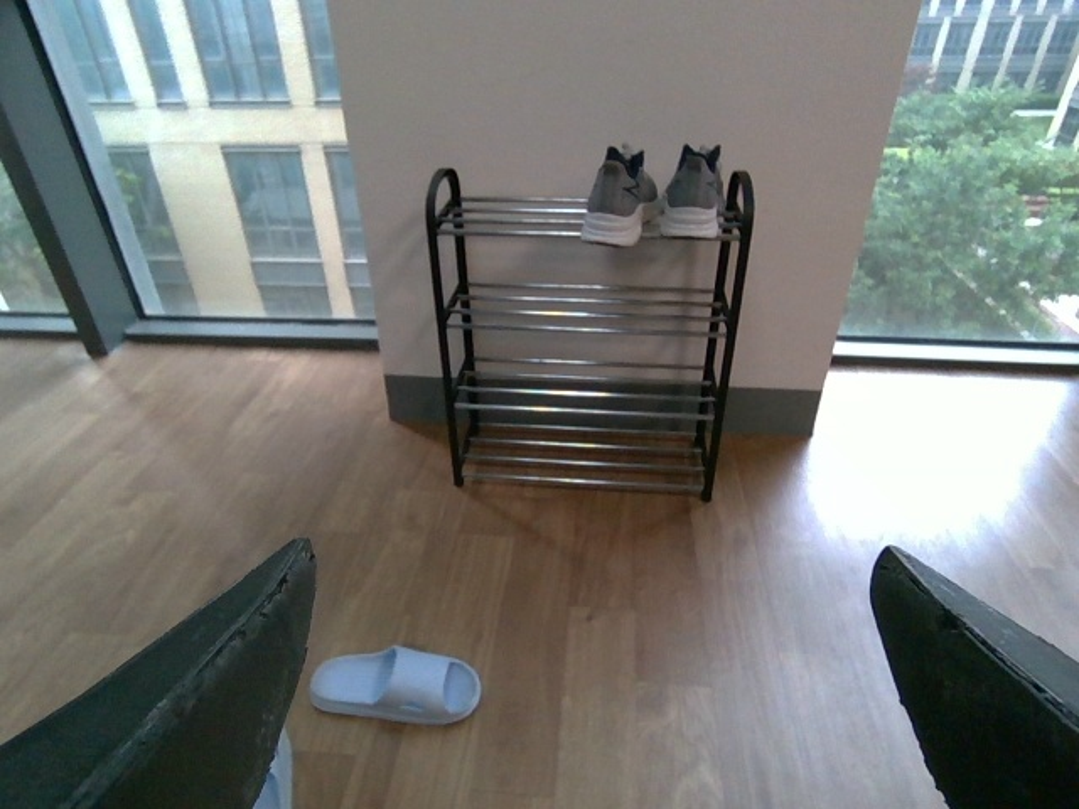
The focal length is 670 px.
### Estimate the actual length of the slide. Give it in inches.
8.7

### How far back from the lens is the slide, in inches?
32.9

